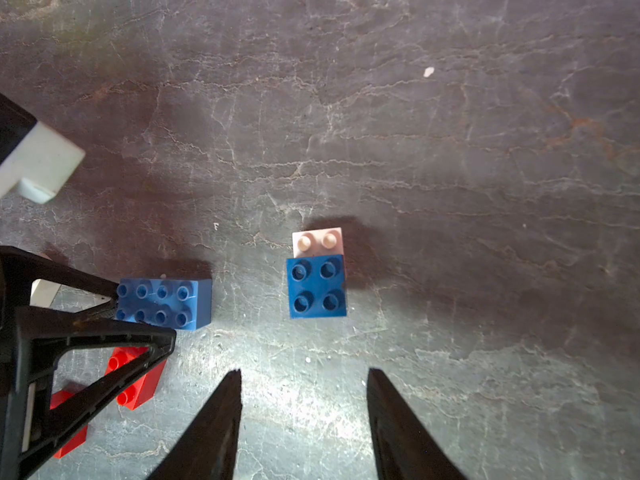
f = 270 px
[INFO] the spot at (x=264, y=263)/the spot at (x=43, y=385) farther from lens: the spot at (x=264, y=263)
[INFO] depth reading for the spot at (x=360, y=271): 187 millimetres
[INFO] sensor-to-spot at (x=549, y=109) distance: 179 millimetres
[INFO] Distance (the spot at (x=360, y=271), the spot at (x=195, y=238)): 127 millimetres
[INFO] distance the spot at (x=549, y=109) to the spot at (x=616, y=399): 161 millimetres
